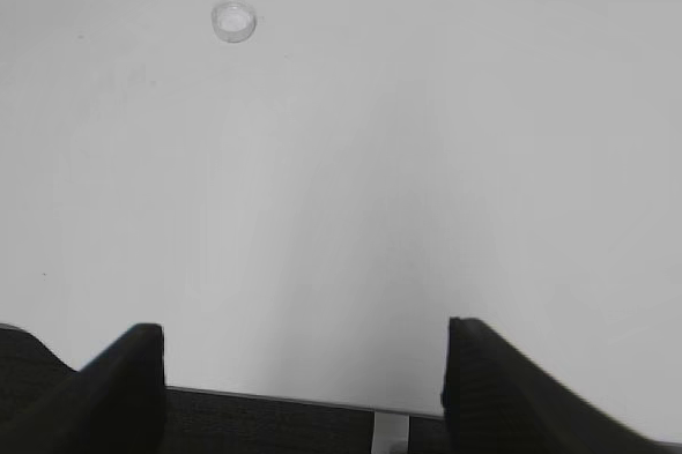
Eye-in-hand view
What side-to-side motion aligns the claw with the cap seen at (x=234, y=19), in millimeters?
left: 47
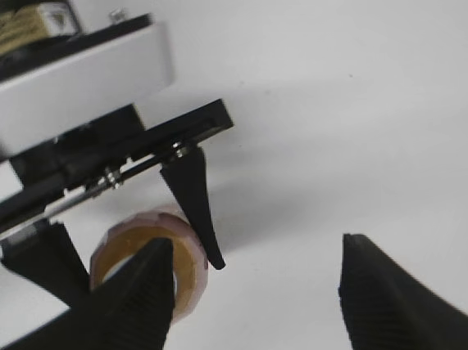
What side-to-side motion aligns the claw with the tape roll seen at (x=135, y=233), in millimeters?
left: 65
